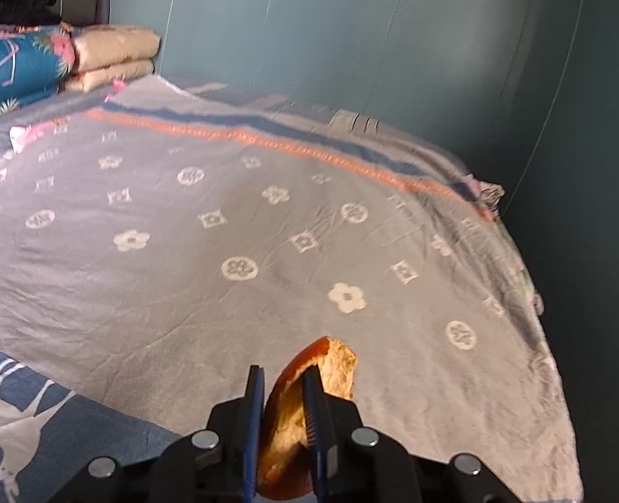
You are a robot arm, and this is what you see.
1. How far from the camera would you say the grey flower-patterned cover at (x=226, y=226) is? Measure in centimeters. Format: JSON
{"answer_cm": 46}
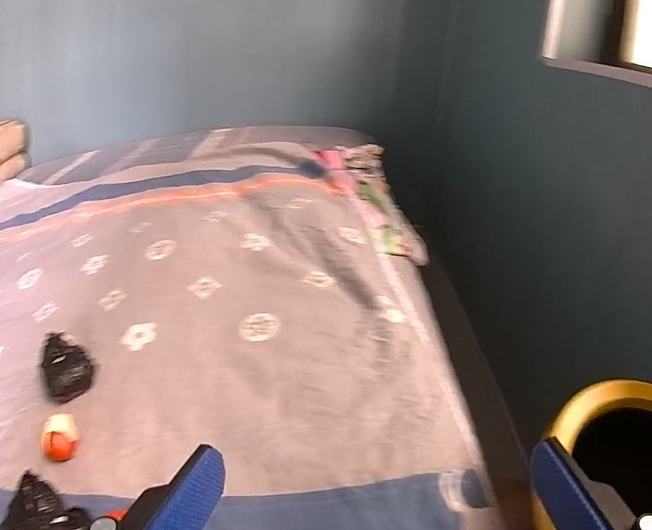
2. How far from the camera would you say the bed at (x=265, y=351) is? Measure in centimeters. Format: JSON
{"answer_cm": 42}
